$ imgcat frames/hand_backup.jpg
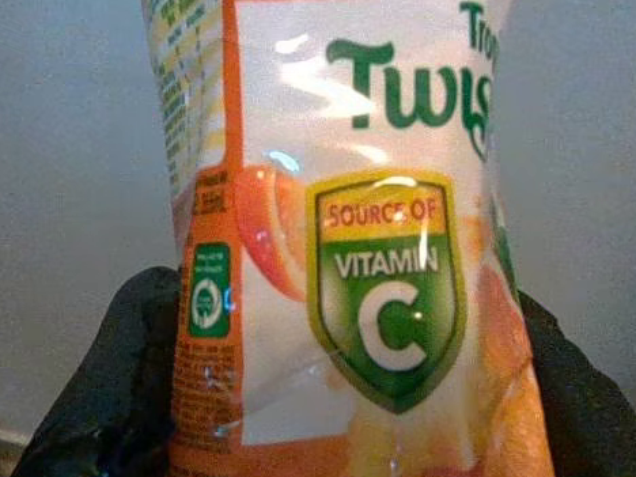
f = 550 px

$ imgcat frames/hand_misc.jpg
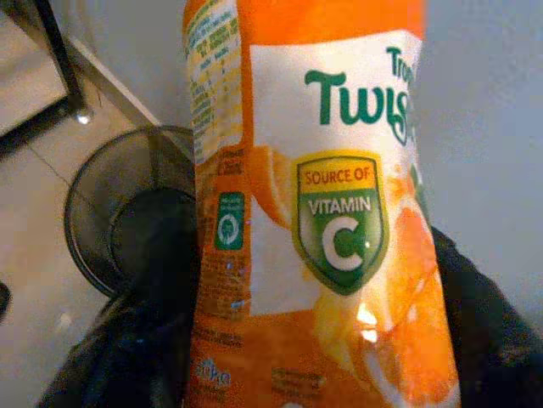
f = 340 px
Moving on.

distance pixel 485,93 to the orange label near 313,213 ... 20.7 centimetres
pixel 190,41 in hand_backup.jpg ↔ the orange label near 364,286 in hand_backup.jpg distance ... 3.8 centimetres
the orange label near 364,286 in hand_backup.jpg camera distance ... 6.1 centimetres
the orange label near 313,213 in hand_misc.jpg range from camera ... 5.8 centimetres
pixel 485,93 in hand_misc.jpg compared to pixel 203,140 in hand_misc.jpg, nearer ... pixel 203,140 in hand_misc.jpg
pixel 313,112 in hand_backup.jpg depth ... 6.4 centimetres
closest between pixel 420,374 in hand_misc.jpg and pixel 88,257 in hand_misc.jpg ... pixel 420,374 in hand_misc.jpg
